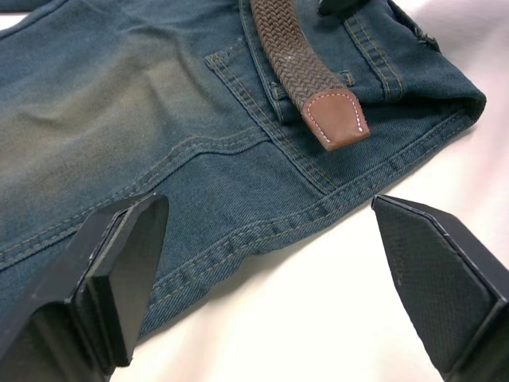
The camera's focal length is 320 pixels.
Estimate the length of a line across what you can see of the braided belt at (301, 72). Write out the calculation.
Real size ~ 3.1 cm
Opposite edges: (282, 85), (321, 61)
Apparent size = sqrt((321 - 282)**2 + (85 - 61)**2) = 46 px
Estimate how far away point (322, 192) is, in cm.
18.6
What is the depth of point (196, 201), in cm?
18.2
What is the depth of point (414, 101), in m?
0.205
